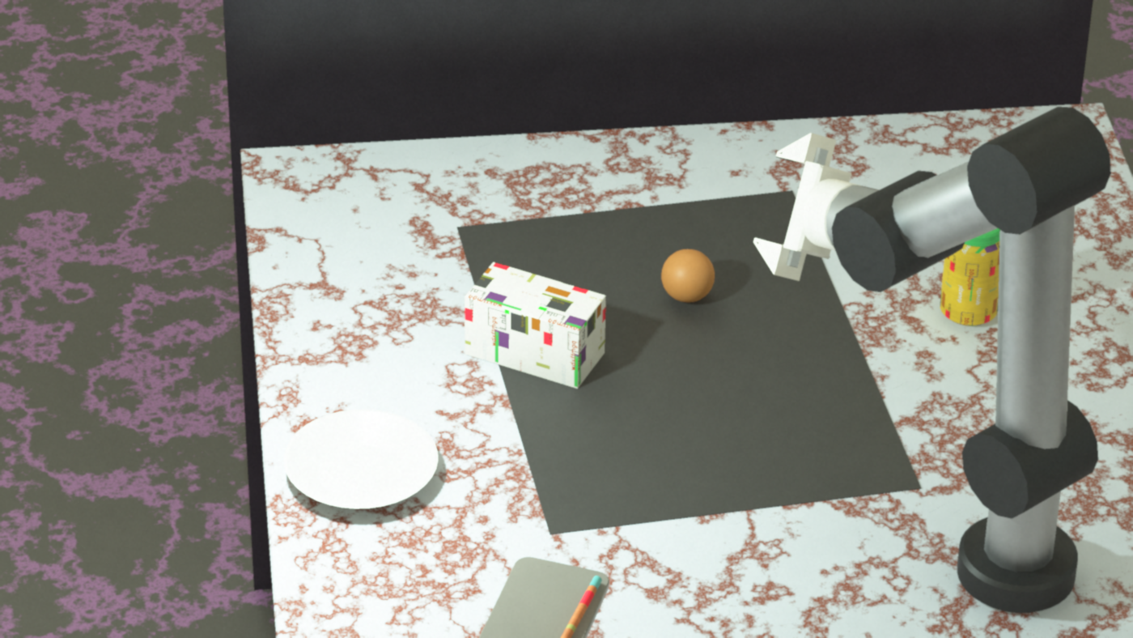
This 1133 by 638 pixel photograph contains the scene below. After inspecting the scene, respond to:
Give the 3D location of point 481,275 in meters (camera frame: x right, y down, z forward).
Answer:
(-0.091, -0.047, 3.871)

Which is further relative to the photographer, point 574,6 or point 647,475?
point 574,6

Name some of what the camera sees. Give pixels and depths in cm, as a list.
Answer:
- box (535, 325): 369.4 cm
- ball (688, 275): 380.0 cm

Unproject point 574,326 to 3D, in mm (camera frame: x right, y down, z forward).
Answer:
(8, 8, 3677)

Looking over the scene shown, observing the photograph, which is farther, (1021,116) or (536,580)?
(1021,116)

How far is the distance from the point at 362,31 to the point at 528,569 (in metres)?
1.060

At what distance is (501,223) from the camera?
394.7cm

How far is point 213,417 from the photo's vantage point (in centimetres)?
490.0

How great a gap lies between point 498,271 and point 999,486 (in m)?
0.638

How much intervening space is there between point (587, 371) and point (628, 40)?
57.9cm

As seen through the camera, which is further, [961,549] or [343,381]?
[343,381]

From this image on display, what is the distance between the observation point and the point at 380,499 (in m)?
3.564

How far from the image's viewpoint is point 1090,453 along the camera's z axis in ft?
11.138

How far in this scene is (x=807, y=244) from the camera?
11.482 feet

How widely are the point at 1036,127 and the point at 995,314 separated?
24.82 inches

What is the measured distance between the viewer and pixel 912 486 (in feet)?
11.822

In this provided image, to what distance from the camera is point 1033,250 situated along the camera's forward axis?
10.633ft

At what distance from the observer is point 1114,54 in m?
5.641
